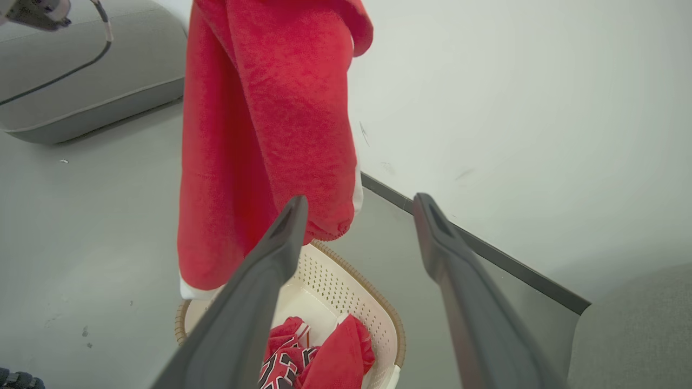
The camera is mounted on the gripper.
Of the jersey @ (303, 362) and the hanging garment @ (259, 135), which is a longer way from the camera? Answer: The jersey
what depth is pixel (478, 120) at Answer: 19 inches
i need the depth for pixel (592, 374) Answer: 13 inches
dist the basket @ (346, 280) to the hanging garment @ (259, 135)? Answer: 14 inches
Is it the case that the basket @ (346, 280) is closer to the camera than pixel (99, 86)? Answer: Yes
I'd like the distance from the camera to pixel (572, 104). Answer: 14 inches
